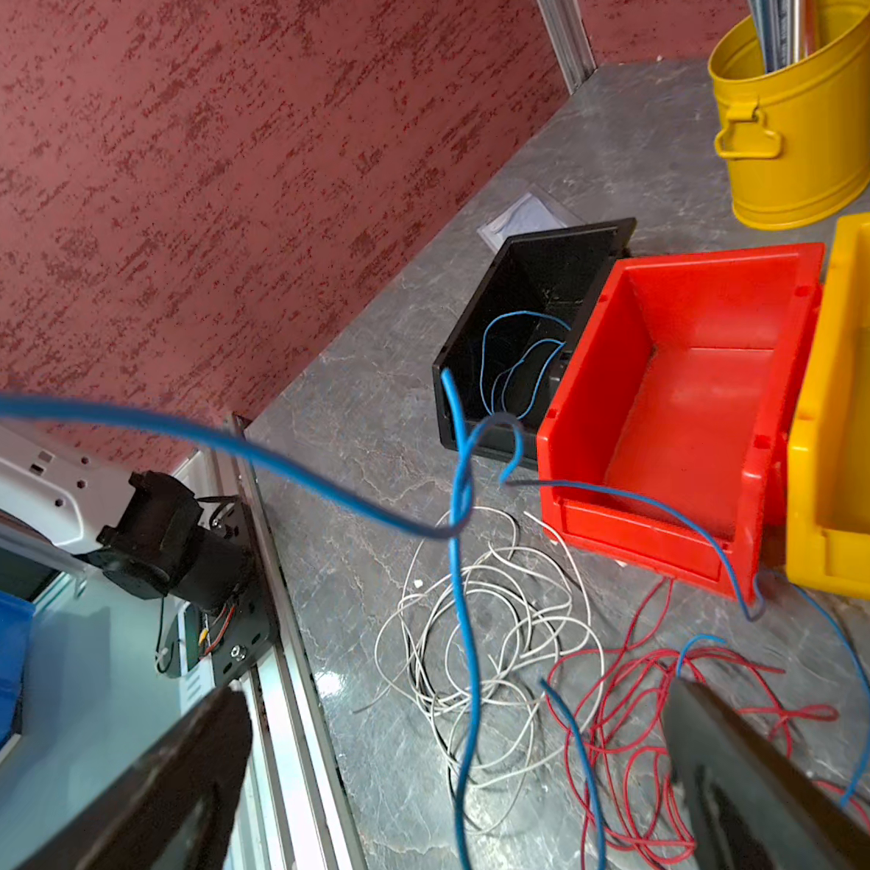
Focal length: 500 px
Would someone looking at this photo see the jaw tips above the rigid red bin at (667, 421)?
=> No.
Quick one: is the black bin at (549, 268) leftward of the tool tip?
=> No.
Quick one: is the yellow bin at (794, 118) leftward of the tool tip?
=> No.
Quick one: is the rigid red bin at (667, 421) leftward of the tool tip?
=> No.
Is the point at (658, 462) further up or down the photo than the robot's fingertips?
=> Up.
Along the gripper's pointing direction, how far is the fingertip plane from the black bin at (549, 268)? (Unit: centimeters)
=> 39.1 centimeters.
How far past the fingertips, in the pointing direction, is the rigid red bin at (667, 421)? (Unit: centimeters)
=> 25.3 centimeters.
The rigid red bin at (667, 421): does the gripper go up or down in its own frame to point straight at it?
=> Down.
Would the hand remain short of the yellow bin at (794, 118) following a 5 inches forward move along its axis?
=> Yes.
